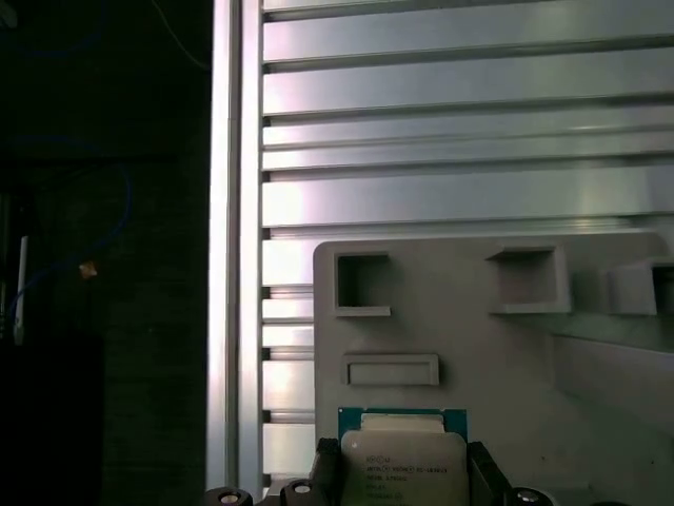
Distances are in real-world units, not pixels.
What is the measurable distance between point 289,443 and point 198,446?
94.9 centimetres

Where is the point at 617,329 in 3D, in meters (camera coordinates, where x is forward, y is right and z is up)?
(0.247, 0.167, -0.043)

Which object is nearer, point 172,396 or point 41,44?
point 172,396

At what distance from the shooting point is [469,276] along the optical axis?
0.258m

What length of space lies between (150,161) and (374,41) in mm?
1065

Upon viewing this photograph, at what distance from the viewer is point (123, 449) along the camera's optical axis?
1.089 meters

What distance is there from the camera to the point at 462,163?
273 mm

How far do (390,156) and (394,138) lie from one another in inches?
0.50

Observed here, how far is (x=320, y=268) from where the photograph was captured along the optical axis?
0.879 feet

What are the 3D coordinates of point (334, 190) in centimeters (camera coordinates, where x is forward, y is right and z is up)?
(27.9, -0.2, 4.5)

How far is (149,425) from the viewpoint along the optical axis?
3.582 ft

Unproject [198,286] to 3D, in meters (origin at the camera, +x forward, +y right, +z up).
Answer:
(1.125, -0.377, -0.076)

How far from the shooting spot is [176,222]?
3.786 feet

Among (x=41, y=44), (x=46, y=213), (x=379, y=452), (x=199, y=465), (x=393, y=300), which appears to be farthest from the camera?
(x=41, y=44)

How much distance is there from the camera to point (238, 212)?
0.286 metres

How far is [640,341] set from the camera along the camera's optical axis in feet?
0.804

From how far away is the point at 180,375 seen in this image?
1100mm

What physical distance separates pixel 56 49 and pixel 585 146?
1538 mm

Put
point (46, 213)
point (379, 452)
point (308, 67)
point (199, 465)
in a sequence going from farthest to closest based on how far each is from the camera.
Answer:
1. point (46, 213)
2. point (199, 465)
3. point (308, 67)
4. point (379, 452)

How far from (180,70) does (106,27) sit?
290 mm

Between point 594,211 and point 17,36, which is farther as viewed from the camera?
point 17,36

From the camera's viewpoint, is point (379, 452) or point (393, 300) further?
point (393, 300)

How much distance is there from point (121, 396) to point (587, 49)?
48.41 inches
